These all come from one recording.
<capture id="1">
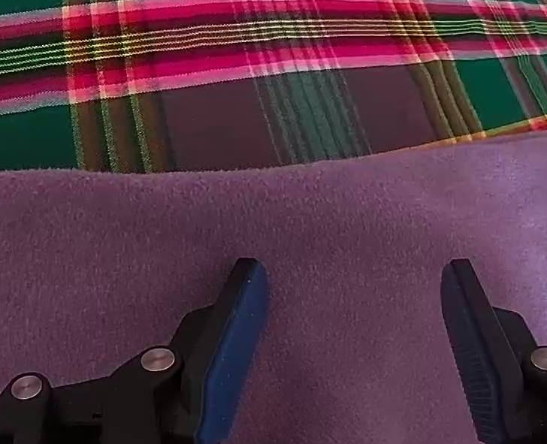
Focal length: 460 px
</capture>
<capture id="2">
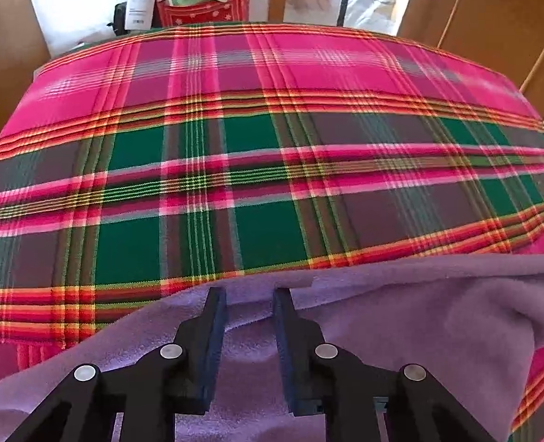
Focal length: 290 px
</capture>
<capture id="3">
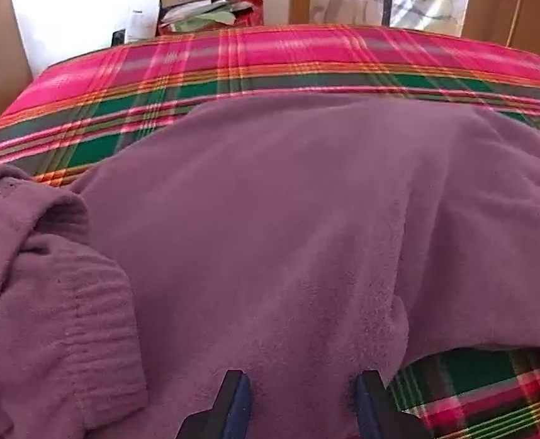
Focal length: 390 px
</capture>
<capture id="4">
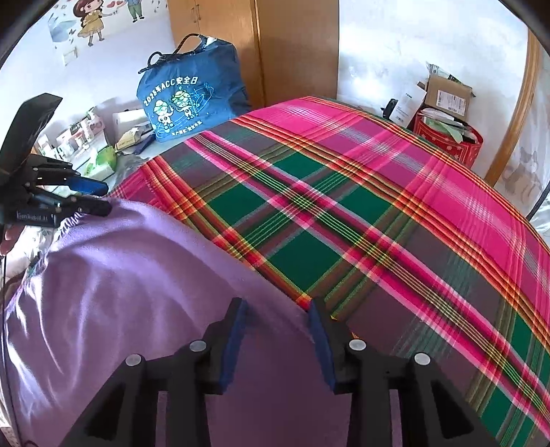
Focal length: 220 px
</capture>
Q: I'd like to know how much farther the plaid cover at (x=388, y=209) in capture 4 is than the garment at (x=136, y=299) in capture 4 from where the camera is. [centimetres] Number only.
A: 4.1
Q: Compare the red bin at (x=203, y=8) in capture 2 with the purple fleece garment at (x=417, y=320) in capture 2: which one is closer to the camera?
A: purple fleece garment
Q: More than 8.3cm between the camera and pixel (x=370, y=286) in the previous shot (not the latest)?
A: yes
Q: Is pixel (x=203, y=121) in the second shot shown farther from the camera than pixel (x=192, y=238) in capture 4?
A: yes
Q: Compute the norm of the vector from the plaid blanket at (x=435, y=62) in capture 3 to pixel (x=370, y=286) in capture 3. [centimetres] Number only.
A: 36.6
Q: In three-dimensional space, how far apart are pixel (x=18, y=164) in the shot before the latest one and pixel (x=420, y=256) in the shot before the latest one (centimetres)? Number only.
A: 30.2
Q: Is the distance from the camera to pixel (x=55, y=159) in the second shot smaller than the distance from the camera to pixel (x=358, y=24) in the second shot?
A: yes
